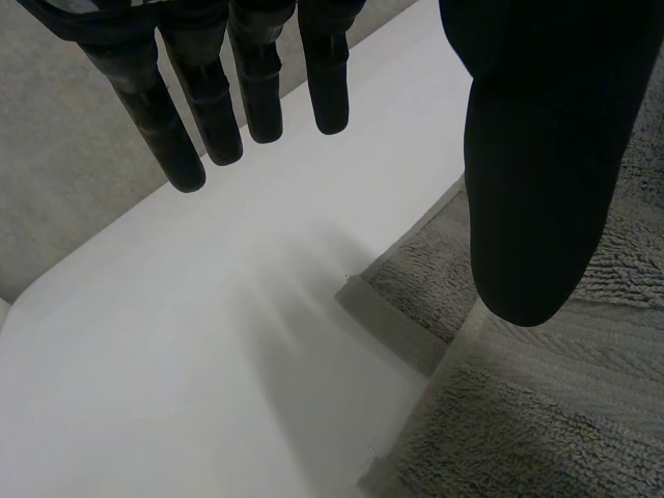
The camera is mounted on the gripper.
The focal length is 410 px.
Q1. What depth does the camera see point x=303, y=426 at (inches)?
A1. 7.5 inches

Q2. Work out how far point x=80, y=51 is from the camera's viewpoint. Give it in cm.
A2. 49.5 centimeters

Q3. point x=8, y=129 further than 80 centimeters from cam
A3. no

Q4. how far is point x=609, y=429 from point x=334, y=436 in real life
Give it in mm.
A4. 104 millimeters

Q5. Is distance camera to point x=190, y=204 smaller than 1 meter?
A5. yes

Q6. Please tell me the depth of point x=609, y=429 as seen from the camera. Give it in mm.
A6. 125 millimeters

